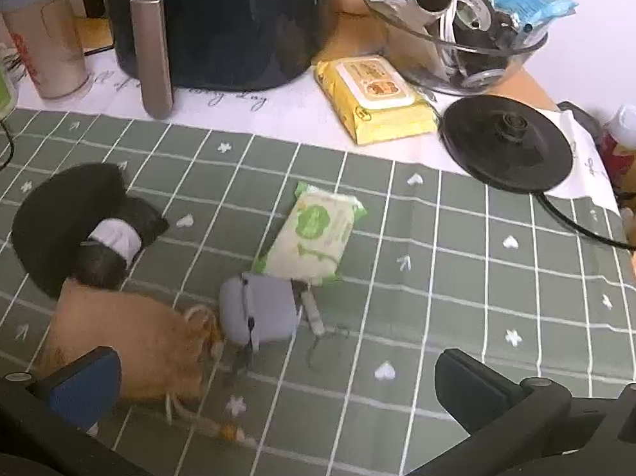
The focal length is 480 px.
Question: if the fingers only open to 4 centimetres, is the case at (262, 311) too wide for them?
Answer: Yes.

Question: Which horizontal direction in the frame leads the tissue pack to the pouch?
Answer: Left.

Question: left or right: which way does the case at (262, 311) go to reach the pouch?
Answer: Left.

